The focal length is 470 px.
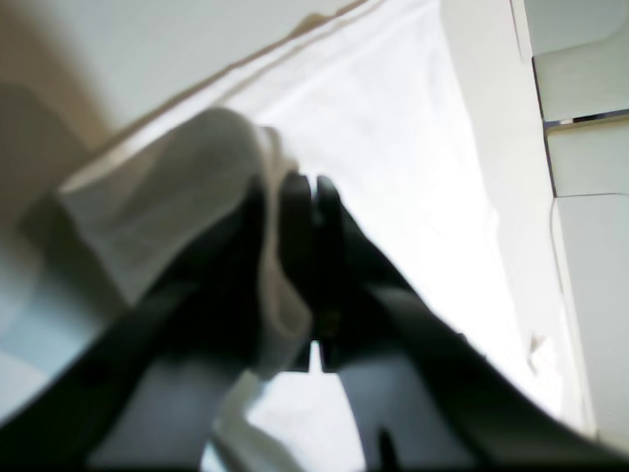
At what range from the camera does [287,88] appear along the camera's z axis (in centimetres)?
20.1

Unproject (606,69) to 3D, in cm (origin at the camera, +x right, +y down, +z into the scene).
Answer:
(32.5, -18.6, 53.7)

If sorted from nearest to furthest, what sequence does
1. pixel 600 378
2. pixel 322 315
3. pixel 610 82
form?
pixel 322 315 < pixel 610 82 < pixel 600 378

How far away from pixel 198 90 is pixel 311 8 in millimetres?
86

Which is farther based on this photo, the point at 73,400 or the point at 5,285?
the point at 5,285

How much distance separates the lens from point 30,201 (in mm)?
117

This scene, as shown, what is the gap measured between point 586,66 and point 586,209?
0.18 meters

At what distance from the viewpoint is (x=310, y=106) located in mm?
215

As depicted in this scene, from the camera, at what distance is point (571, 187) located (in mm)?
624

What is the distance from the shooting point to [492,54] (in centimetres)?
43.4

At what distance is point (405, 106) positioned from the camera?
289 millimetres

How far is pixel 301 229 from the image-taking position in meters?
0.10

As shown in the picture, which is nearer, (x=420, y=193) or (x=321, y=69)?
(x=321, y=69)

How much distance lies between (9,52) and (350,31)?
17.1 centimetres

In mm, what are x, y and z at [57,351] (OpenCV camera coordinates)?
(-68, 31, 123)

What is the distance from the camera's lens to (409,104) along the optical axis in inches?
11.55

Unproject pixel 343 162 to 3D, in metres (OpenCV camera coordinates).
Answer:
(0.014, -0.037, 0.235)

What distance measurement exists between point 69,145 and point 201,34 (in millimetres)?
65

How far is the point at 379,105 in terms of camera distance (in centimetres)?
26.4

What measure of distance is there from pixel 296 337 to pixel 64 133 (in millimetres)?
83

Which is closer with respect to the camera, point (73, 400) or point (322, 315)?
point (73, 400)

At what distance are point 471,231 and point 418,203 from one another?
92 millimetres

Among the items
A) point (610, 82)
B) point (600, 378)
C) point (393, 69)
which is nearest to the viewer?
point (393, 69)
